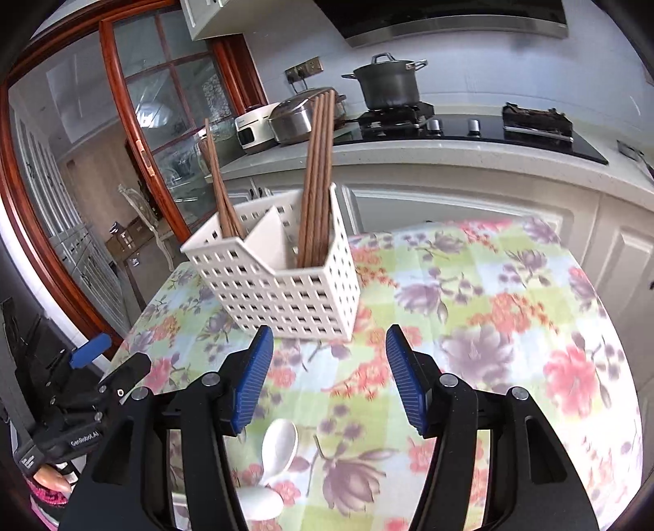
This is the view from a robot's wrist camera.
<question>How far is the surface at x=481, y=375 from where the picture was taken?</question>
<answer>It's about 18.8cm away.</answer>
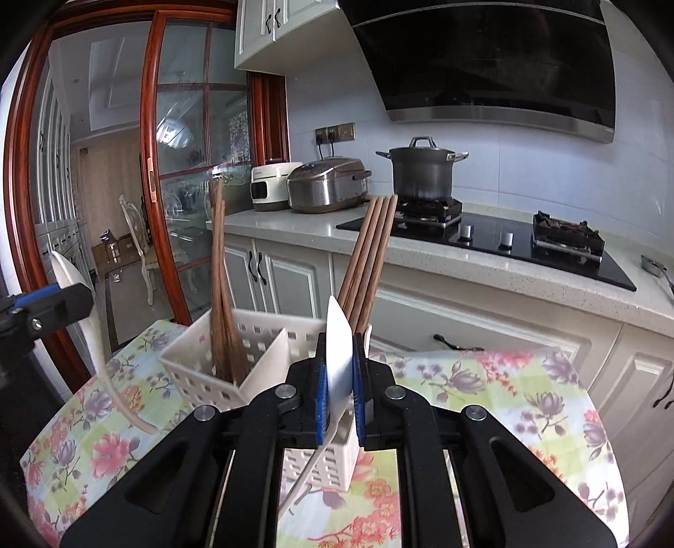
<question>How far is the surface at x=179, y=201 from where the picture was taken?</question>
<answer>It's about 112.7cm away.</answer>
